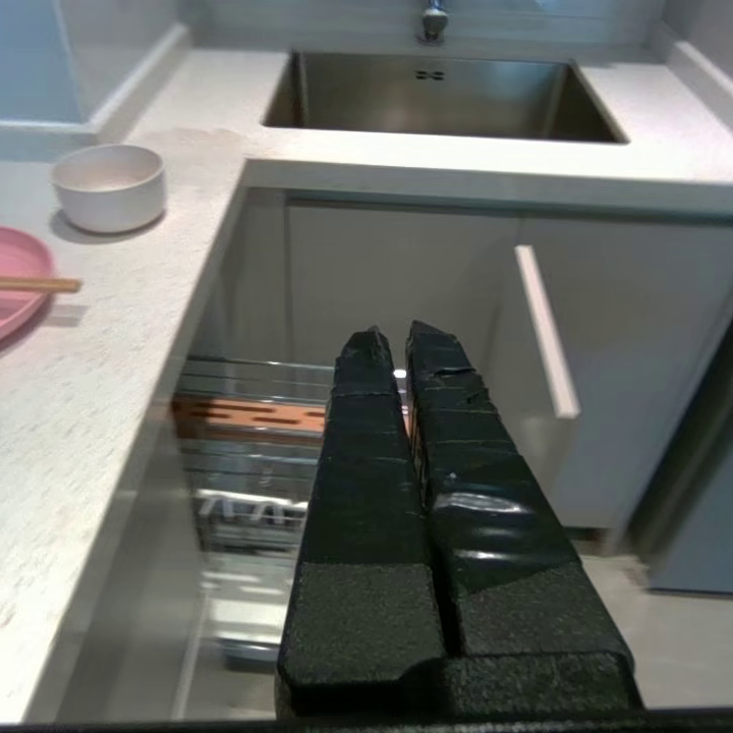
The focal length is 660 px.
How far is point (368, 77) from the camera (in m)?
1.149
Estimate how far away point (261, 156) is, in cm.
82.1
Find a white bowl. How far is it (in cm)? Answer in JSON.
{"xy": [120, 200], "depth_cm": 65.2}
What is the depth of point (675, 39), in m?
1.125
